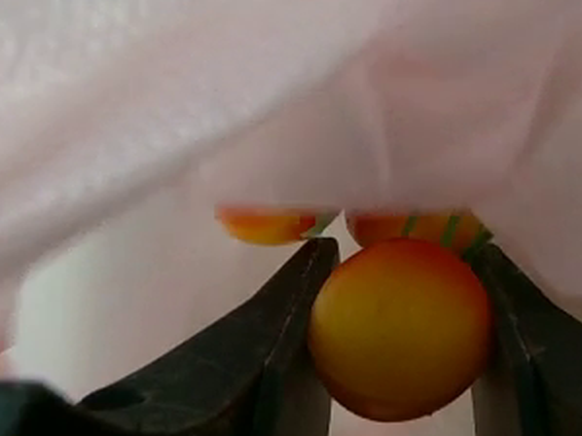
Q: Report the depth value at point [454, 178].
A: Approximately 17.1 cm.
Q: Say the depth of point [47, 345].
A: Estimated at 22.7 cm.
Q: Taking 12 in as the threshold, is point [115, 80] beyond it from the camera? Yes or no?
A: no
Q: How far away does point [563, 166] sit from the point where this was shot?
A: Maybe 17.1 cm.
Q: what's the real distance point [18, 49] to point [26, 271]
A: That's roughly 6.0 cm.
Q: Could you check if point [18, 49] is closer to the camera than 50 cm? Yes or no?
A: yes
